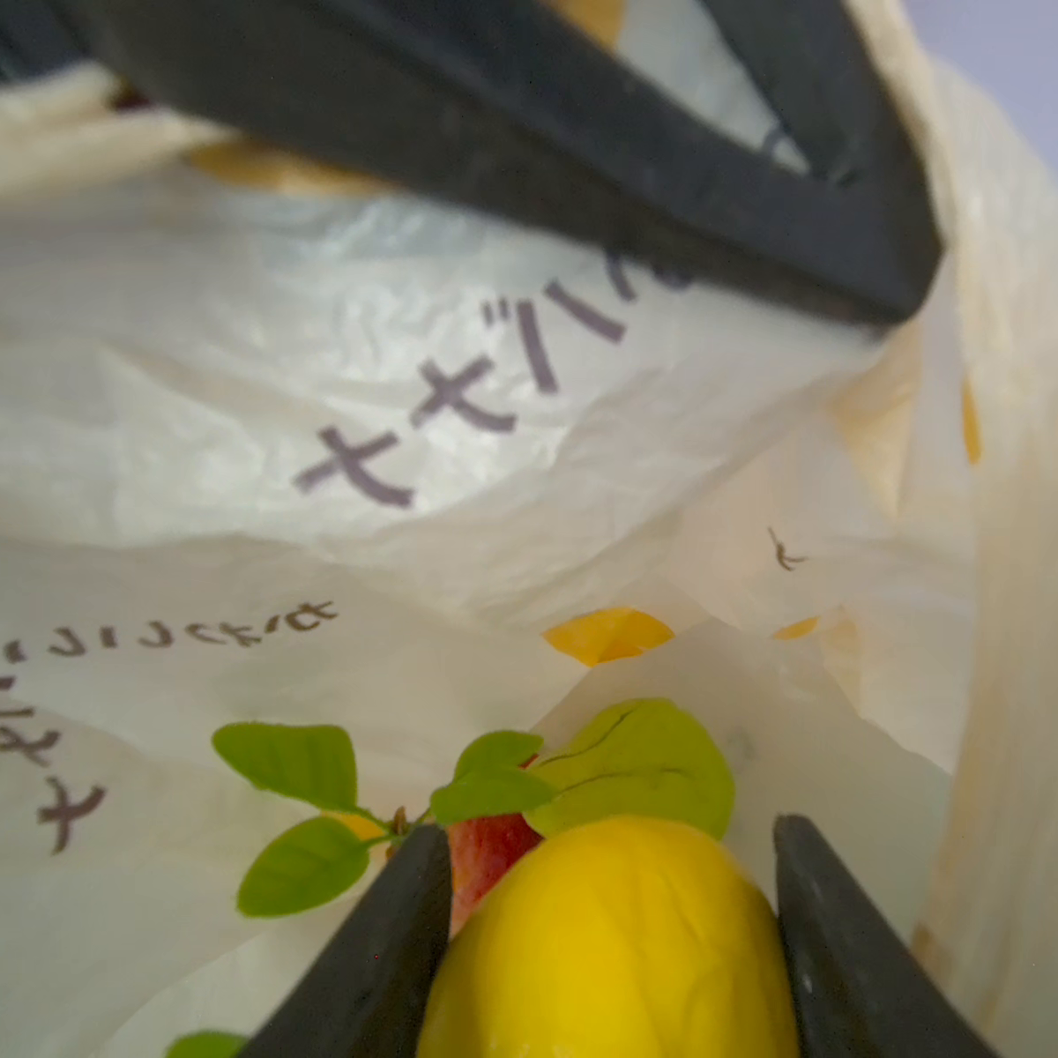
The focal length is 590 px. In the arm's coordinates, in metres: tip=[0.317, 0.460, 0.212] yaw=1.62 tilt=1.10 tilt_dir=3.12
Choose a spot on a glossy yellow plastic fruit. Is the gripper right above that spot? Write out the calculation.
Glossy yellow plastic fruit: pixel (611, 953)
Going straight down, the gripper lands at: (597, 850)
Offset right in the image ≈ -0.002 m
Offset up in the image ≈ -0.013 m
Image right, in the arm's axes = (cos(yaw), sin(yaw)) = (cos(1.62), sin(1.62)) = (-0.049, 0.999)
Image up, in the arm's axes = (-sin(yaw), cos(yaw)) = (-0.999, -0.049)
Move = offset right × image right + offset up × image up = -0.002 × (-0.049, 0.999) + (-0.013) × (-0.999, -0.049) = (0.013, -0.001) m
New position = tip + move = (0.317, 0.460) + (0.013, -0.001) = (0.330, 0.459) m
Length of the move = √(0.013² + (-0.001)²) = 0.013 m
Lined up (within 0.02 m)? 0.013 < 0.02, so yes
